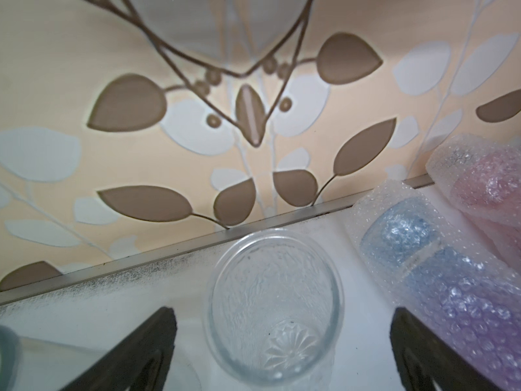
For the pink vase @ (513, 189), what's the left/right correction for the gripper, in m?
right by 0.284

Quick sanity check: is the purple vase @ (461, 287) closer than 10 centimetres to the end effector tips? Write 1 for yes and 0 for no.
0

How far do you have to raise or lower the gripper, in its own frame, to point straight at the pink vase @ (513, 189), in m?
down by 0.028

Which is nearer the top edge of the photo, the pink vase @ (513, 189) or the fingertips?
the pink vase @ (513, 189)

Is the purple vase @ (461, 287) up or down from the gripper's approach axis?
down

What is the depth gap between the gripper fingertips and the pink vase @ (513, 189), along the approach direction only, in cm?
17.9

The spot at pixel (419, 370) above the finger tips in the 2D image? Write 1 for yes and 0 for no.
0

